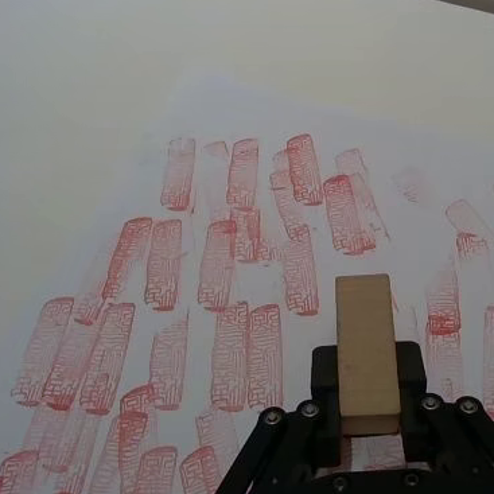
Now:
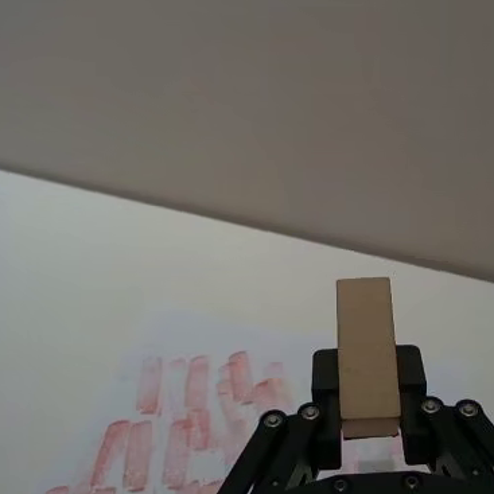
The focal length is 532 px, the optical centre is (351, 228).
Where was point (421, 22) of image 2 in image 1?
out of view
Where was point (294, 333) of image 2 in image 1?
[378, 113]
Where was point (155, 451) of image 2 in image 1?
[187, 260]
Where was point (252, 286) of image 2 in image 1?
[318, 48]
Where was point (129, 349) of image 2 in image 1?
[151, 126]
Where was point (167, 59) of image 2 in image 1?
out of view
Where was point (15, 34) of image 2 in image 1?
out of view
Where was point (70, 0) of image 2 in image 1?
out of view
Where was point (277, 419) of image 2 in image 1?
on the gripper
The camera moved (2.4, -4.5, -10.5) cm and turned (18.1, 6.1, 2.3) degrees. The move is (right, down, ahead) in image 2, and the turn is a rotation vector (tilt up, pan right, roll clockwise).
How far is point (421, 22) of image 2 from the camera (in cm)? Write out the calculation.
Match in image 1: out of view, so can't triangulate
Depth by eye ≈ 31.5 cm
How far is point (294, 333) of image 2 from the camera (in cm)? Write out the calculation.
Match in image 1: (378, 113)
Lens distortion: small
Without the rotation = (378, 113) rotated by (-18.1, -6.1, -2.3) degrees = (320, 283)
Disparity in y = 283 - 333 = -50 px
Pixels from centre = 283 - 228 = 55 px
Depth = (focal length * move down - pixels from centre * move ahead) / disparity = (532 * (-4.5) - 55 * (-10.5)) / (-50) = (-2394 - (-577.5)) / (-50) = -1816.5 / (-50) = 36.3 cm
